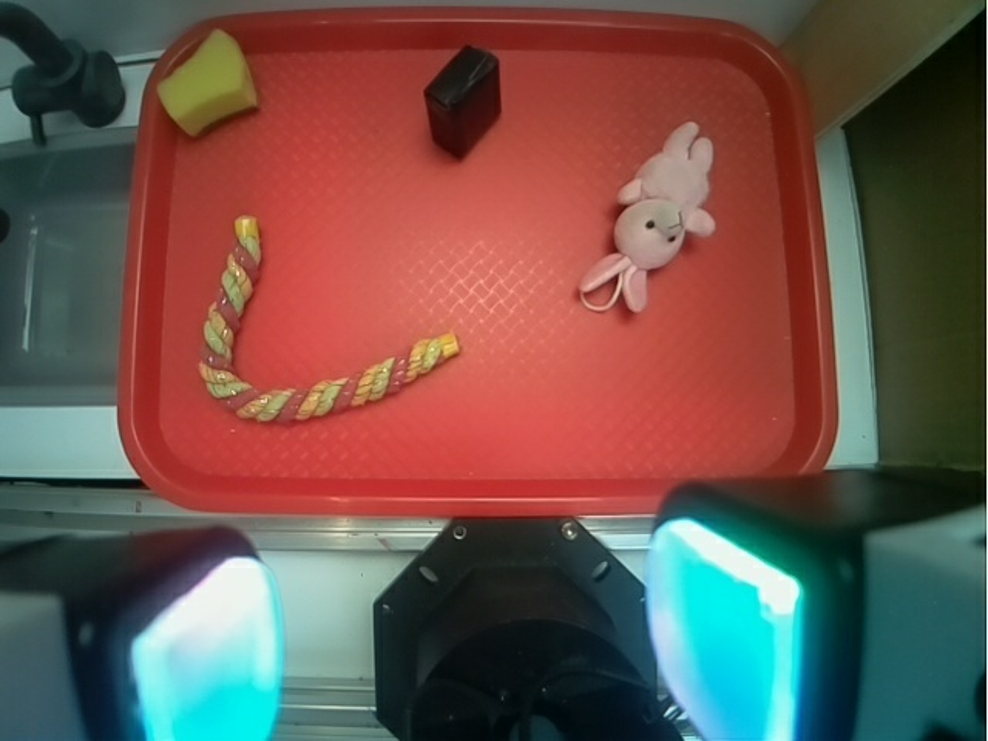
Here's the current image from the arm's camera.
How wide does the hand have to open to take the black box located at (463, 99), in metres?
Roughly 0.052 m.

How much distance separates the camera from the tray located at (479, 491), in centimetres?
Roughly 27.5 cm.

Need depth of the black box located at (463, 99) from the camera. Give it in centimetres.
That's 25.4 cm.

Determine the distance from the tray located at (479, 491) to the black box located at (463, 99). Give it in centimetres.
Estimated: 20.4 cm.

